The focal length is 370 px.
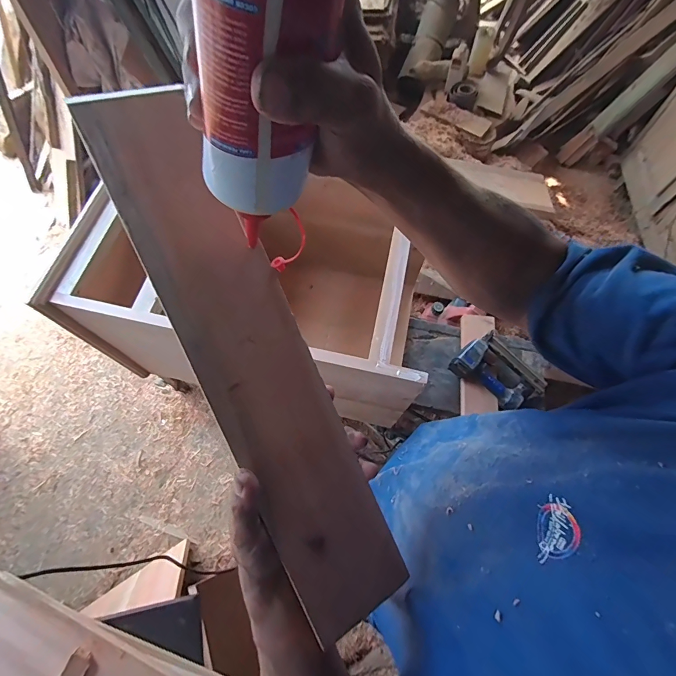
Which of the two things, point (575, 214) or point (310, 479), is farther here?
point (575, 214)

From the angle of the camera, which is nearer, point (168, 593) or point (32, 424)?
point (168, 593)

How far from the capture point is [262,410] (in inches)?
11.41

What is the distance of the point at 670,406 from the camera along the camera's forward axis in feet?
0.733

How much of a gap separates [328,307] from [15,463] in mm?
1338

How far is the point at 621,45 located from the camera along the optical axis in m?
1.703

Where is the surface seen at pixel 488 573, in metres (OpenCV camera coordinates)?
(0.106, 0.167, 0.256)

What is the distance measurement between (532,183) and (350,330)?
104.0cm

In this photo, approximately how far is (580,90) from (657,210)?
798mm

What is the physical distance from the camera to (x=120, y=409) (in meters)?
1.468

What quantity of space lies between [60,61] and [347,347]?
1.625 m

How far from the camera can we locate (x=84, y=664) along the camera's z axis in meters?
0.404

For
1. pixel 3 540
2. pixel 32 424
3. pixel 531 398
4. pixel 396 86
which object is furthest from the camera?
pixel 396 86

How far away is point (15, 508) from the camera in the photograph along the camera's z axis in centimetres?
127.7

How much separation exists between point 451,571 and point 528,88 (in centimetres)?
284.6

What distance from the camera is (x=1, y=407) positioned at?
1.438 m

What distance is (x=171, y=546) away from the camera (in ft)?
4.232

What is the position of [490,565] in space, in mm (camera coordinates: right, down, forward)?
(109, 163, 259)

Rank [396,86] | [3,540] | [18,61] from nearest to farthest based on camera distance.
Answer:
[3,540] → [18,61] → [396,86]

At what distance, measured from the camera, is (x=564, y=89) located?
1.997 metres

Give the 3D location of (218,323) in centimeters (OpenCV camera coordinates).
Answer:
(-9.3, -1.1, 28.3)

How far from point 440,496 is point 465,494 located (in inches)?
1.39

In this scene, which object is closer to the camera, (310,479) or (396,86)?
(310,479)
